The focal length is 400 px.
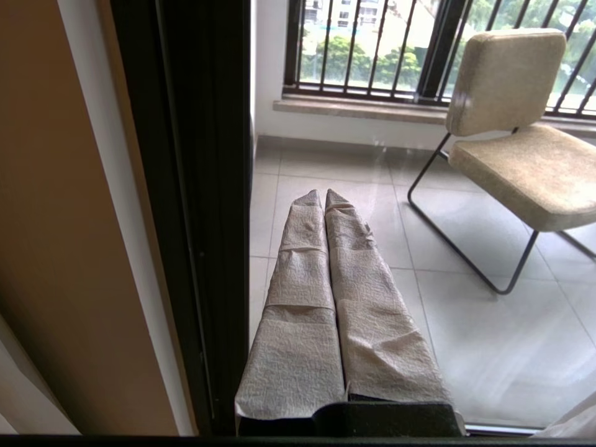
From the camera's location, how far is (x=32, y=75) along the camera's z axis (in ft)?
1.07

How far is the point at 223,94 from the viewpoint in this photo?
1.576ft

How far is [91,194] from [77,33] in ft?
0.49

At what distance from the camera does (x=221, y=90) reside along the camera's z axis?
0.48 metres

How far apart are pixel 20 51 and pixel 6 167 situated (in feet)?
0.41

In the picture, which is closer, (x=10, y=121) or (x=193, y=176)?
(x=10, y=121)

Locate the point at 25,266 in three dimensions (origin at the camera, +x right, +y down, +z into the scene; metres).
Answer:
(-0.324, 0.051, 0.473)

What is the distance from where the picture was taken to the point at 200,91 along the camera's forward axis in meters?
0.48

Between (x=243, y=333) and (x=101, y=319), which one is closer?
(x=101, y=319)

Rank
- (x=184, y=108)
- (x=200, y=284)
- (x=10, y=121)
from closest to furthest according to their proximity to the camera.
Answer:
(x=10, y=121) < (x=184, y=108) < (x=200, y=284)

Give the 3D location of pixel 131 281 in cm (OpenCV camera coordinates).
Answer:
(-20.0, 7.1, 48.5)

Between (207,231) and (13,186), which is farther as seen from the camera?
(207,231)

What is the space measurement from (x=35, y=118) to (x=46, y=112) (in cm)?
1.4

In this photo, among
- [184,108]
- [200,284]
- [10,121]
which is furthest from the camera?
[200,284]

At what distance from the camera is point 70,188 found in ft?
1.30

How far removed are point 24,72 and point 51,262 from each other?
0.761 feet

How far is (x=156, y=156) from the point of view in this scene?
46.6 centimetres

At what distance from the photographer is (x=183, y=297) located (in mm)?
633

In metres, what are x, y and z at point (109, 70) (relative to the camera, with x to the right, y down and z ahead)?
(-0.181, -0.147, 0.389)

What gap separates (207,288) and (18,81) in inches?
18.09

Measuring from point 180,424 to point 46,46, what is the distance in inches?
28.26

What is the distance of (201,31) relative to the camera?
434mm

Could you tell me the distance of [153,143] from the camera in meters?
0.46
